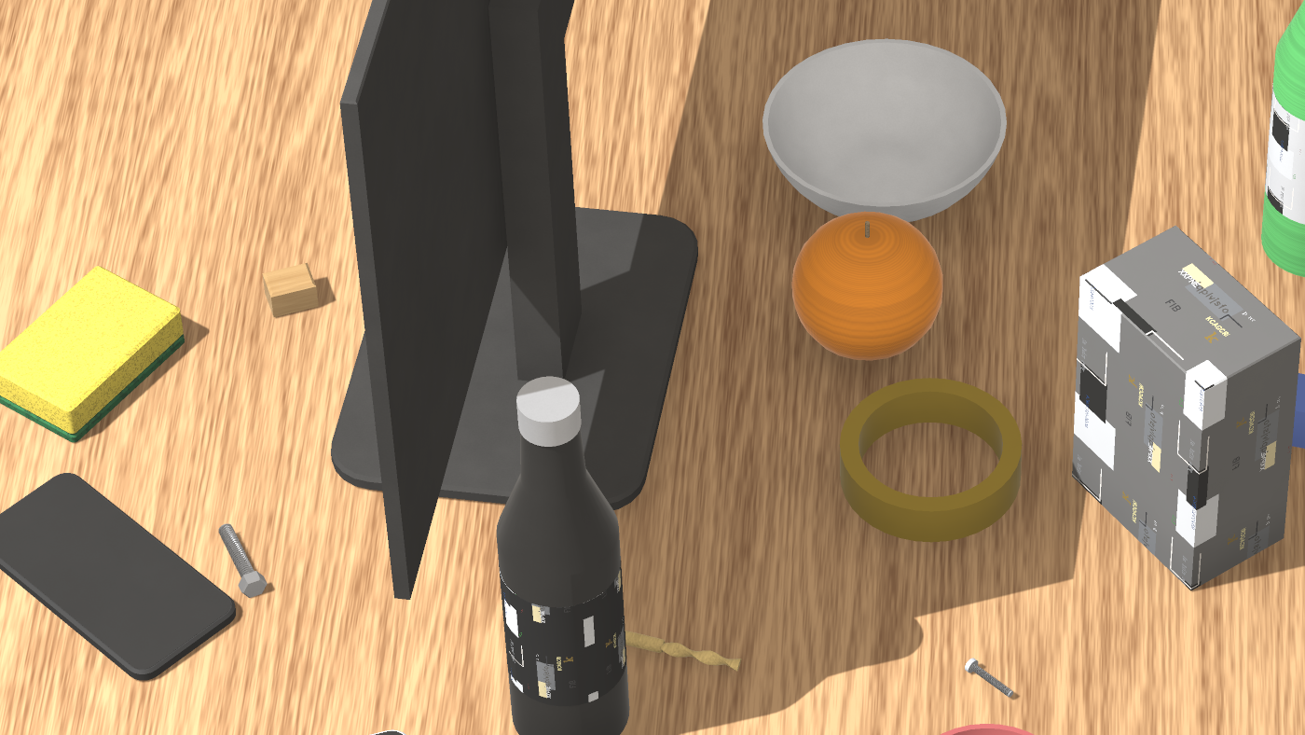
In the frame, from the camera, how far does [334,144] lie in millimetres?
2787

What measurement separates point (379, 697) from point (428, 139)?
326 mm

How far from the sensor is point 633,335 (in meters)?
2.66

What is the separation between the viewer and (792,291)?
103.92 inches

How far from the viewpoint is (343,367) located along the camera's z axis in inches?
104.90

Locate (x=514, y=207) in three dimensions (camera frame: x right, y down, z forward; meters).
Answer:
(-0.072, -0.083, 2.545)

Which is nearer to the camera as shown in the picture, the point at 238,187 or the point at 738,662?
the point at 738,662

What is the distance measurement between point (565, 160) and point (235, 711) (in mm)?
337

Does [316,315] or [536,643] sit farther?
[316,315]

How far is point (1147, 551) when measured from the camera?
2.55m

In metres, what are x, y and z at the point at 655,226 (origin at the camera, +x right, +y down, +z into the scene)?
(0.002, -0.078, 2.718)

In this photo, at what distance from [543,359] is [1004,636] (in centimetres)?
29.9

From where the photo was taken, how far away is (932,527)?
2554 millimetres

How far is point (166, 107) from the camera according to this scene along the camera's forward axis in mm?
2813

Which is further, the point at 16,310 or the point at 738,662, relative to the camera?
the point at 16,310

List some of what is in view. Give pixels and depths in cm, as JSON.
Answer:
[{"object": "bottle", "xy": [561, 578], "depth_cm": 237.2}, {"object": "monitor", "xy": [435, 254], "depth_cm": 238.2}]

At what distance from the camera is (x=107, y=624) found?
2.53 meters

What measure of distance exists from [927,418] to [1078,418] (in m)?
0.10
